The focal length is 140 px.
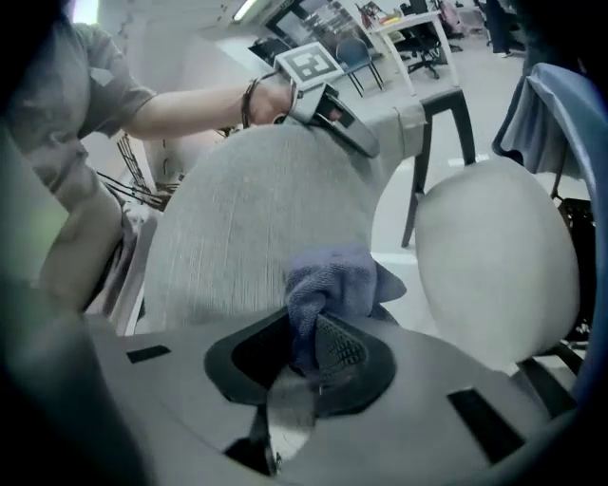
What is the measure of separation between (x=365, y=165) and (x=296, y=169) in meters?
0.13

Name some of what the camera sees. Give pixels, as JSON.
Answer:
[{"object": "bunched dark blue terry cloth", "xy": [334, 284]}]

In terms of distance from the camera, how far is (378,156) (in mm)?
221

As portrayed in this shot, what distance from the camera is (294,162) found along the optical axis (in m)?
0.15

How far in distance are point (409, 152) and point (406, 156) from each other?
1.2 centimetres

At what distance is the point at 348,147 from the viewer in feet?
0.63

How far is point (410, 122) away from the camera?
17.9 cm

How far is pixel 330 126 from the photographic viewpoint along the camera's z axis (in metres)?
0.17

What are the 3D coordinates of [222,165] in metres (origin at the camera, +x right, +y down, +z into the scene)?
(-0.078, -0.070, 0.118)

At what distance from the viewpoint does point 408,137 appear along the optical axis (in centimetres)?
20.3

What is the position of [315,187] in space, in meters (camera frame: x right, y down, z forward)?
(0.012, -0.059, 0.158)

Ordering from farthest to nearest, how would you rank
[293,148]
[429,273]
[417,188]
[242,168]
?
[417,188], [429,273], [293,148], [242,168]

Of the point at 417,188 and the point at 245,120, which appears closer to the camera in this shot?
the point at 245,120

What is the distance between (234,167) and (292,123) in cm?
10.8

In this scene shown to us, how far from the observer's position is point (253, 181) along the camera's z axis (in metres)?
0.12

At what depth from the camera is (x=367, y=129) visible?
0.539 ft

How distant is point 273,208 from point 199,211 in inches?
2.47

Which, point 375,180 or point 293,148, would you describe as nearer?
point 293,148
